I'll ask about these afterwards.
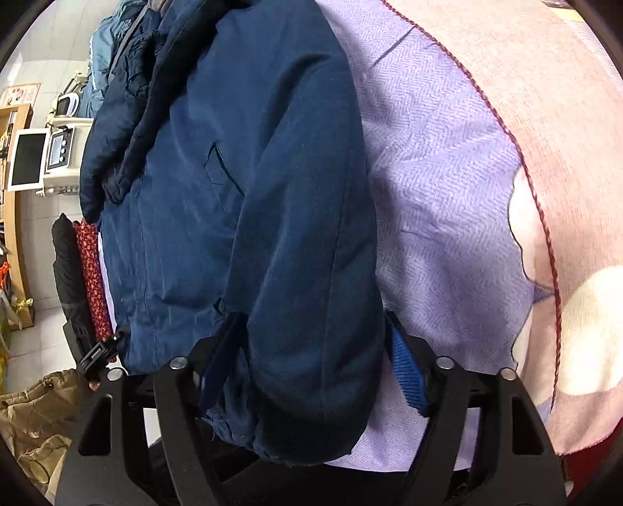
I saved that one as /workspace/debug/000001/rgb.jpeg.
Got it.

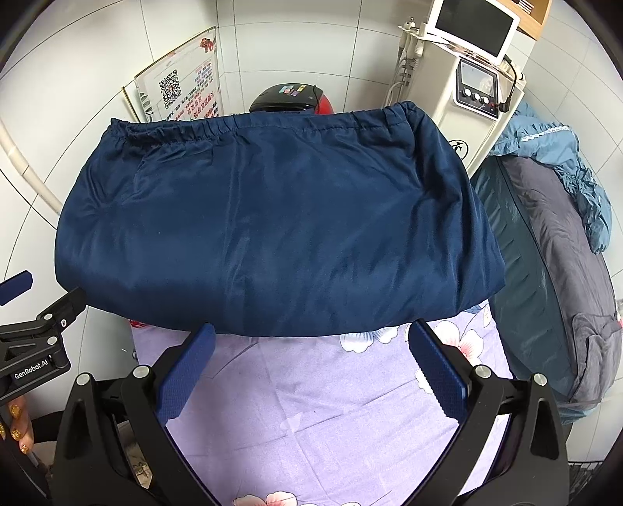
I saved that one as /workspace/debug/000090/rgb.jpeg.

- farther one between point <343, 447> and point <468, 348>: point <468, 348>
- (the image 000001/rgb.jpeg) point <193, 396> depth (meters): 0.063
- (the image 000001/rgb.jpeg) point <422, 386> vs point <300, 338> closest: point <422, 386>
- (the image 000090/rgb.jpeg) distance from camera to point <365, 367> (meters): 0.445
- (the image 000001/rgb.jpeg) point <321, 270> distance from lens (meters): 0.099
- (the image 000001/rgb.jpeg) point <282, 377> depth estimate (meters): 0.105
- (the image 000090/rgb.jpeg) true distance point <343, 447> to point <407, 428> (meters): 0.141
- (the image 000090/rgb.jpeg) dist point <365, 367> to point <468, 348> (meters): 0.281
